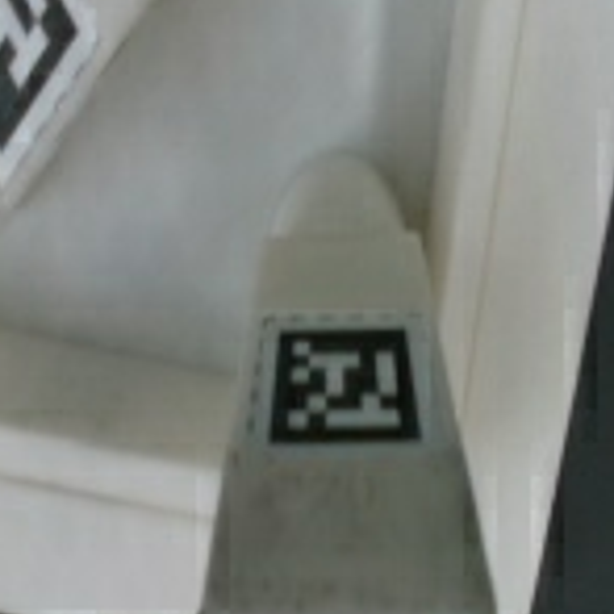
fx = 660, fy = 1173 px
> Does the surface at (390, 536) sit beyond the 3.8 centimetres mark from the camera?
Yes
> Does the surface at (14, 557) sit beyond the 30 centimetres mark from the camera?
No
> Does the surface at (14, 135) sit beyond the 24 centimetres mark from the camera?
No
> Does the surface at (235, 131) sit beyond the 40 centimetres mark from the camera?
No
> Does the surface at (390, 611) sit beyond the 20 centimetres mark from the camera?
No
> Does the surface at (390, 98) sit beyond the 10 centimetres mark from the camera?
Yes
